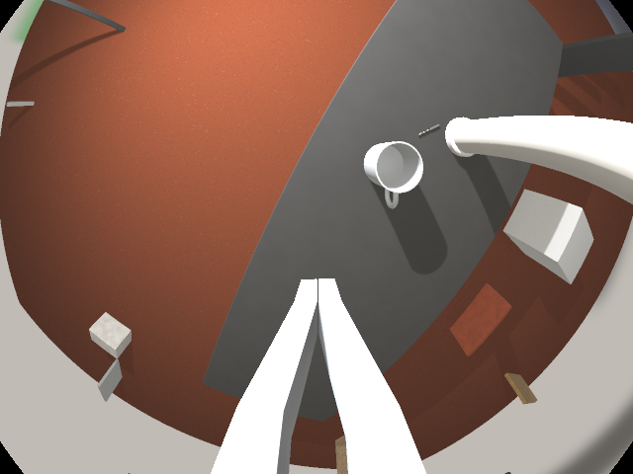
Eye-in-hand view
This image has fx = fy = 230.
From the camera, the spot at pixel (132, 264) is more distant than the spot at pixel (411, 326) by 71.3 cm.
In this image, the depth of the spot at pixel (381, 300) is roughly 56.5 cm.
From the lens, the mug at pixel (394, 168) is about 45.0 cm away.
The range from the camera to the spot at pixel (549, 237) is 86.0 cm.
